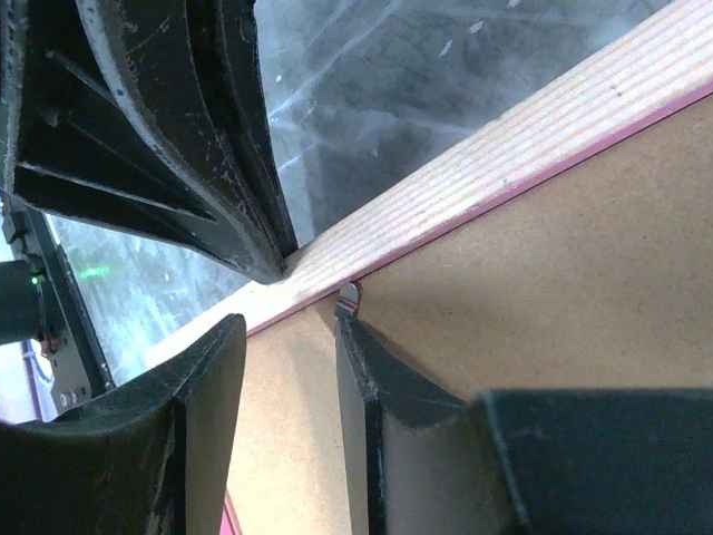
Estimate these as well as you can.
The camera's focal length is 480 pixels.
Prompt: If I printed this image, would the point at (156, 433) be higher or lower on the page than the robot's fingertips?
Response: lower

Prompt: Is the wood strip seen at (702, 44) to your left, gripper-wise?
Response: no

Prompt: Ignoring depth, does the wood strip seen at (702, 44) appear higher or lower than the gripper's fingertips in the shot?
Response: higher

